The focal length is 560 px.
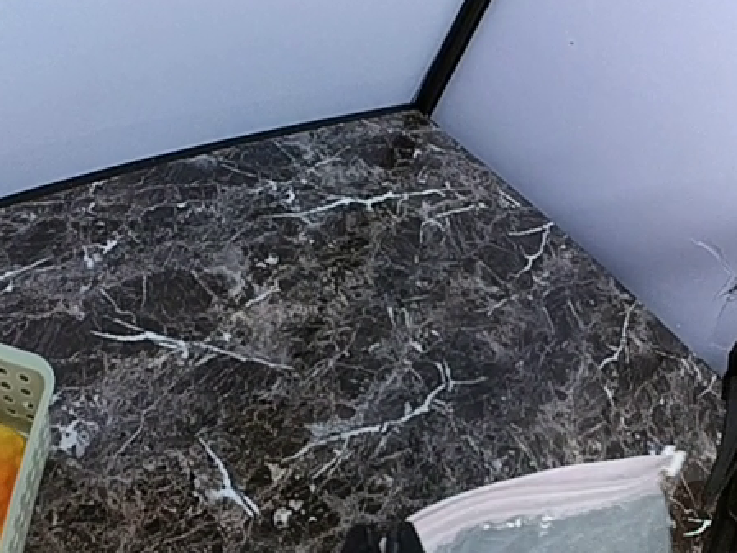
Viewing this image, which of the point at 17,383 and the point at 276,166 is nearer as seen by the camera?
the point at 17,383

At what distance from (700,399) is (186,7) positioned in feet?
2.556

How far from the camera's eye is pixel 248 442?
1.333 feet

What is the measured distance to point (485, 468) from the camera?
46.9 cm

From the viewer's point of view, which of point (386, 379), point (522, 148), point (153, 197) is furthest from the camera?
point (522, 148)

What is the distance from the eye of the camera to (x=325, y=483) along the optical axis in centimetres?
40.8

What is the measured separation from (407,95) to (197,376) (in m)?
0.672

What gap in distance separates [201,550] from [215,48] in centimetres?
49.2

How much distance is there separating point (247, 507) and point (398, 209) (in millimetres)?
417

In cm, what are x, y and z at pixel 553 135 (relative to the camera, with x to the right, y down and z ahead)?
(29.6, -22.3, 84.7)

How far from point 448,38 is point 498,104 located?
5.47 inches

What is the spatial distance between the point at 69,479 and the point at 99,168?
35.3 cm

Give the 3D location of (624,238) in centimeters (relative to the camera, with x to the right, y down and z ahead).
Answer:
(40.1, -5.6, 82.0)

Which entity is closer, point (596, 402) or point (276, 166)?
point (596, 402)

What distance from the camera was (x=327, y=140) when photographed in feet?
2.418

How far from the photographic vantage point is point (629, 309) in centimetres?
73.4

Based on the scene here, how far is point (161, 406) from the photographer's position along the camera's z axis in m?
0.398

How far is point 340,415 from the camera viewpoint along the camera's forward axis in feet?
1.492

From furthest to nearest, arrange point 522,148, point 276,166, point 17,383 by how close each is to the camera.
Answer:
point 522,148, point 276,166, point 17,383

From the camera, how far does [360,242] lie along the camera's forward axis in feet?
2.023

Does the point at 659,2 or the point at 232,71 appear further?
the point at 659,2

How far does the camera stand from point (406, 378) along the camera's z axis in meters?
0.509

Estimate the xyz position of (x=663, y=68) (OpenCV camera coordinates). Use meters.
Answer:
(0.425, -0.294, 0.693)
